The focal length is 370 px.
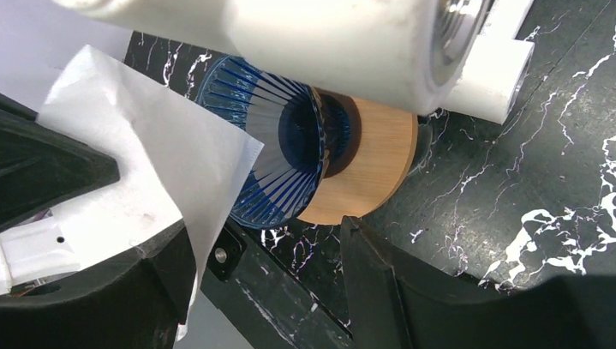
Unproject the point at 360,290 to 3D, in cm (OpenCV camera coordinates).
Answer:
(1.5, 3.4, 11.0)

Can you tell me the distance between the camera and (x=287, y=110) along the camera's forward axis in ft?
0.812

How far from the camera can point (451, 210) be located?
1.107 ft

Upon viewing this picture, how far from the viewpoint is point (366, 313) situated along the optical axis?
4.01 inches

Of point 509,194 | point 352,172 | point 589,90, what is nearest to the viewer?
point 352,172

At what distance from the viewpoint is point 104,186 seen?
16.3 centimetres

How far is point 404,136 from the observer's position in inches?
8.25

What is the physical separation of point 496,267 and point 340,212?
0.569 ft

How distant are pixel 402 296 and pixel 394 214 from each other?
0.299m

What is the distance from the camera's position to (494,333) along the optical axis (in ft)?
0.155

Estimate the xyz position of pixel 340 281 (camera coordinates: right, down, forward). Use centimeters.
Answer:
(3.4, 11.5, 40.0)

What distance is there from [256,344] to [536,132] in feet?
1.278

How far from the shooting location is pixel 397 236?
364 millimetres

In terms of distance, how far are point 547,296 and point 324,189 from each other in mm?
200

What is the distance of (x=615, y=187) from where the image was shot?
0.278 m

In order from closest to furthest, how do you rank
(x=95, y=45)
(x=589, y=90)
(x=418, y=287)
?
(x=418, y=287) < (x=589, y=90) < (x=95, y=45)

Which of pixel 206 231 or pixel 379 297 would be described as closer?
pixel 379 297

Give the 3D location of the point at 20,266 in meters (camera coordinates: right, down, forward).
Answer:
(-0.269, 0.086, 0.328)

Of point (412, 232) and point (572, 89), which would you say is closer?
point (572, 89)

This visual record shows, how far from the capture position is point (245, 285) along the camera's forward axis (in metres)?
0.477

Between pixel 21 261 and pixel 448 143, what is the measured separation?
407 mm

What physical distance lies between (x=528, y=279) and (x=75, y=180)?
33.0 centimetres

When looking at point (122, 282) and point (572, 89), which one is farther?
point (572, 89)
